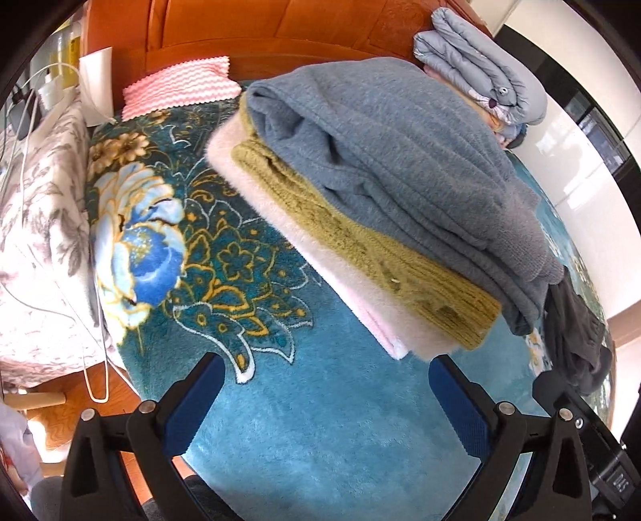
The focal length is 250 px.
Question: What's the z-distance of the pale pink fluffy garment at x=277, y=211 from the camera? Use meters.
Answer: 0.201 m

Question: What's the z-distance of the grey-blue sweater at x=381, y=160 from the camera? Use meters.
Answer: 0.123 m

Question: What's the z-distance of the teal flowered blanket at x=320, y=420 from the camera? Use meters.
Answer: 0.185 m

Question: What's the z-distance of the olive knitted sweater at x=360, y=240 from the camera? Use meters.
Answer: 0.170 m

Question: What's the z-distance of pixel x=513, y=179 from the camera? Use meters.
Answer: 0.150 m

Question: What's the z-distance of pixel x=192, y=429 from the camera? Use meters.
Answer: 0.068 m

